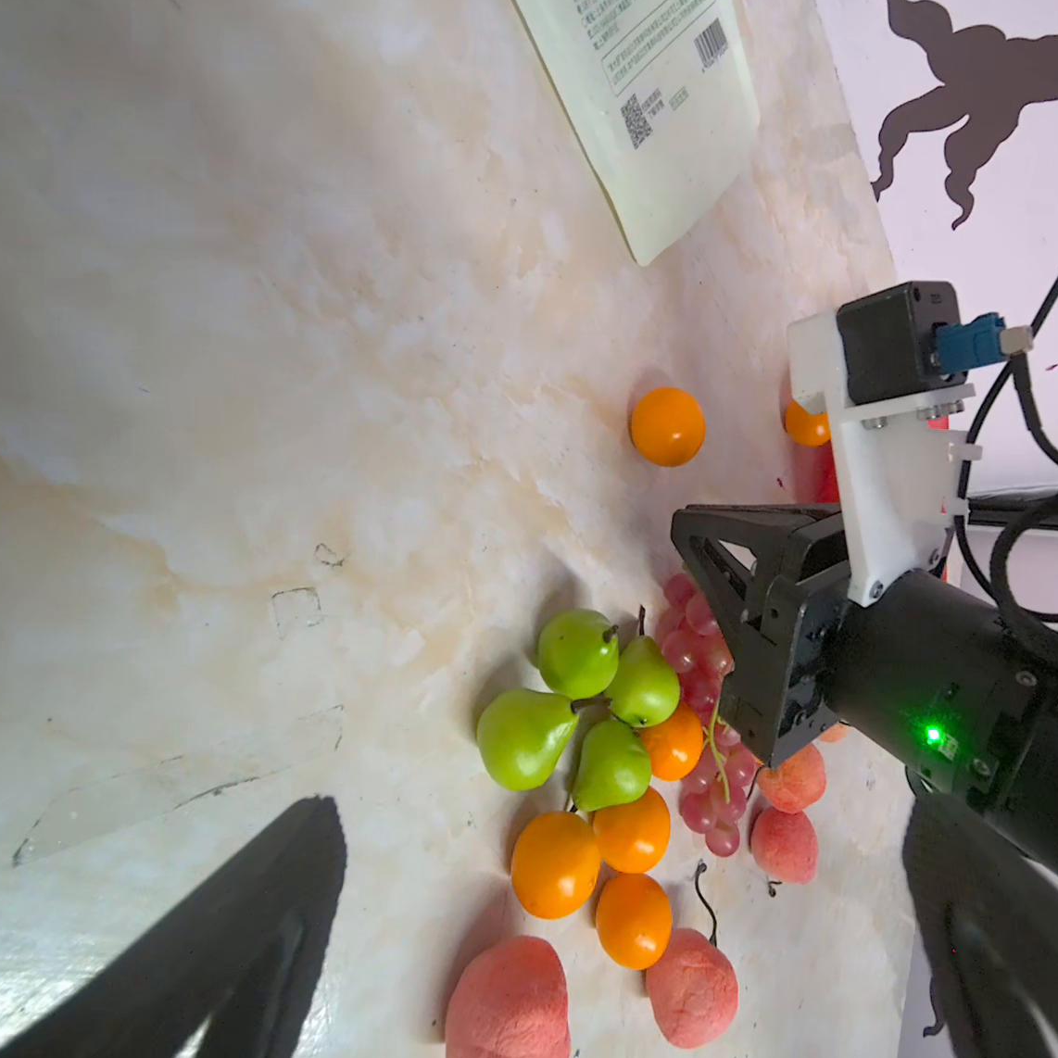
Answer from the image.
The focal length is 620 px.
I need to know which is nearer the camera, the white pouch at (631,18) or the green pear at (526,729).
The green pear.
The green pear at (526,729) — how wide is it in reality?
0.029 m.
